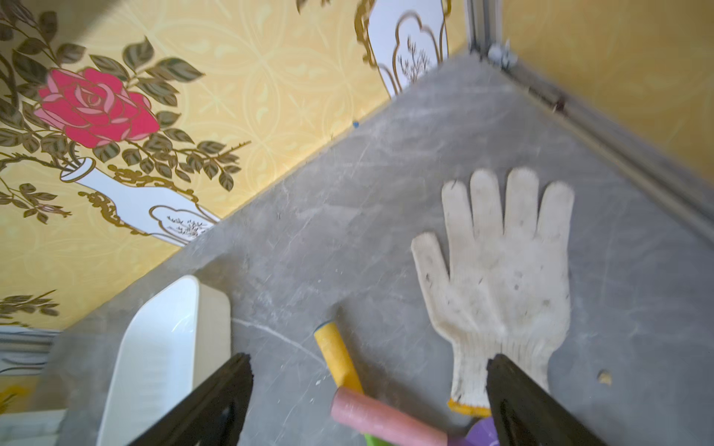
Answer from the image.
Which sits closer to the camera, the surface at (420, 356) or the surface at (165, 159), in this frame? The surface at (420, 356) is in front.
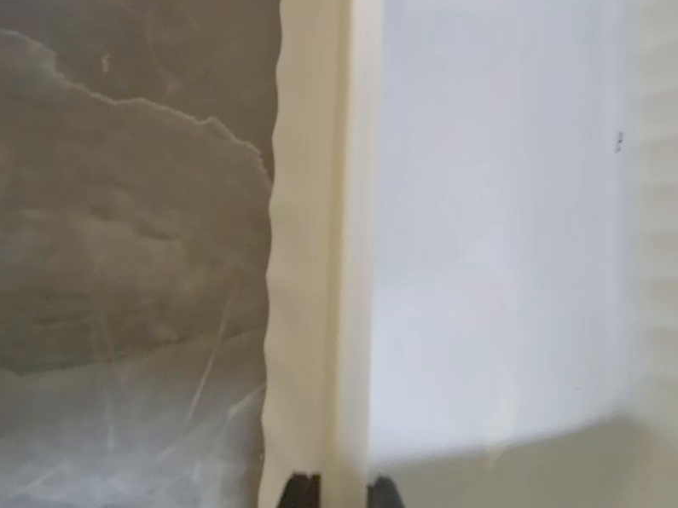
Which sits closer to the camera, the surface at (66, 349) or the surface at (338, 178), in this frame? The surface at (338, 178) is in front.
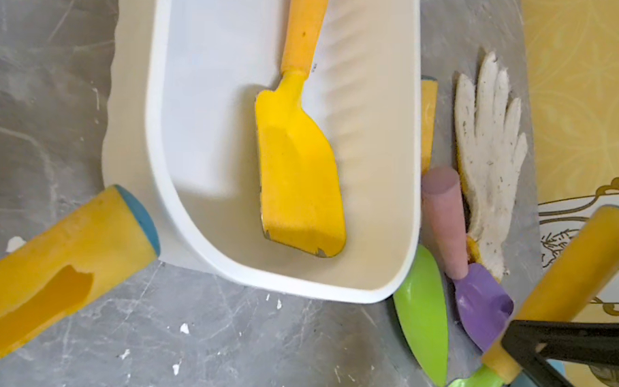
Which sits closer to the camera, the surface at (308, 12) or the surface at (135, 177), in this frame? The surface at (135, 177) is in front.
